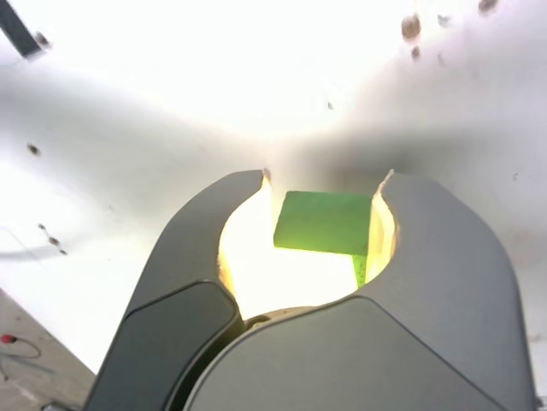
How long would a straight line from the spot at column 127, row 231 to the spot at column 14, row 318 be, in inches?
Around 93.4 inches.
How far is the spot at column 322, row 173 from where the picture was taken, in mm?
Looks like 259 millimeters.
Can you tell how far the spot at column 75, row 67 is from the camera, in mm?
The depth is 246 millimeters.
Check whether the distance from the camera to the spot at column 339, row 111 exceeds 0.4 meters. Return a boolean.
false
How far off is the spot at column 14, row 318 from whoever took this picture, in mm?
I'd estimate 2071 millimeters.
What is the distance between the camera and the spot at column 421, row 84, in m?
It's 0.210 meters away.
